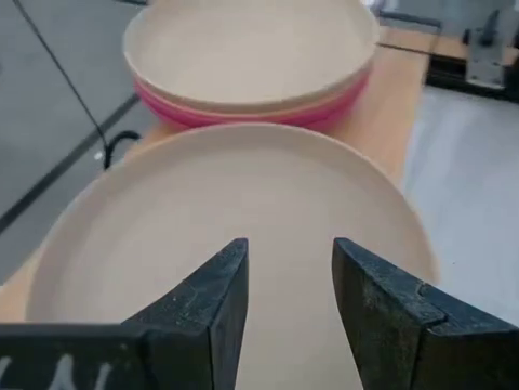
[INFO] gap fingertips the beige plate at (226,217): 0.119 m
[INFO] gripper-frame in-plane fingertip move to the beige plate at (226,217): left by 0.033 m / down by 0.032 m
